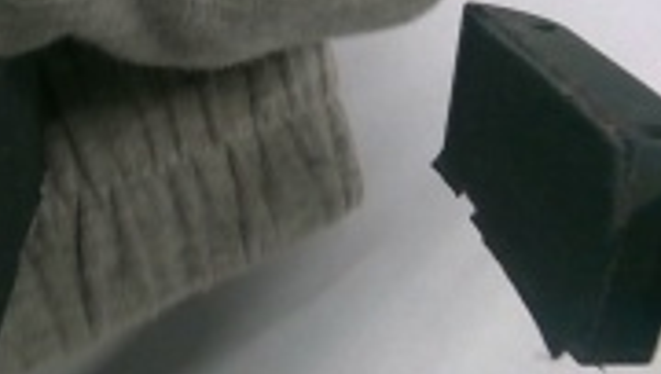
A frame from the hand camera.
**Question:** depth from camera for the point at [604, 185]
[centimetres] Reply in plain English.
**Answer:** Around 8.4 centimeters.

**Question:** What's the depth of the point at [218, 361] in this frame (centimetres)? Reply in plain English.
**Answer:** 13.0 centimeters, roughly.

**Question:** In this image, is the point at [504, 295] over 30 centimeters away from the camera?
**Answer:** No

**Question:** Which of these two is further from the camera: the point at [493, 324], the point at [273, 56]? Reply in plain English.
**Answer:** Looks like the point at [493, 324].

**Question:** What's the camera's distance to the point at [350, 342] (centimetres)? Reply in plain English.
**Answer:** Roughly 13.7 centimeters.

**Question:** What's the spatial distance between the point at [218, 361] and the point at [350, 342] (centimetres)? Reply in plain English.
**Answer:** Straight line: 2.2 centimeters.

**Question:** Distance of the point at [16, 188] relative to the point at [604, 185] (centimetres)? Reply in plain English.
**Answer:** Estimated: 6.2 centimeters.

